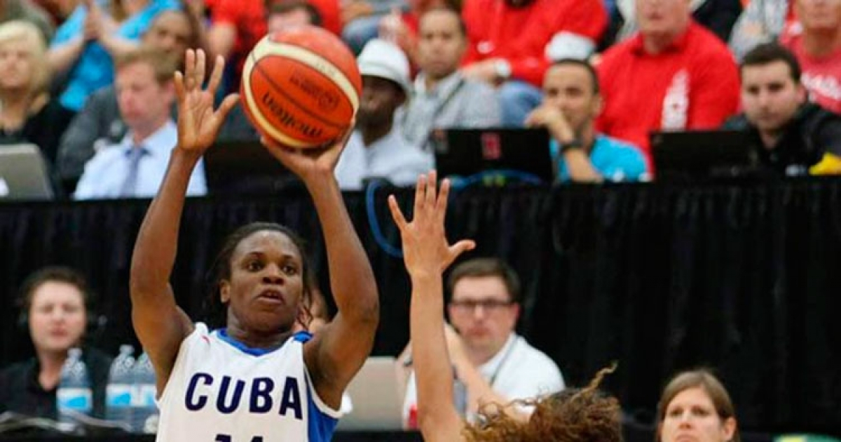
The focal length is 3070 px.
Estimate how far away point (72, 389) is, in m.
13.896
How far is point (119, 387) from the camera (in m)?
13.725
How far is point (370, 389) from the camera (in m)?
13.121
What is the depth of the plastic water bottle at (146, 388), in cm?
1369.1
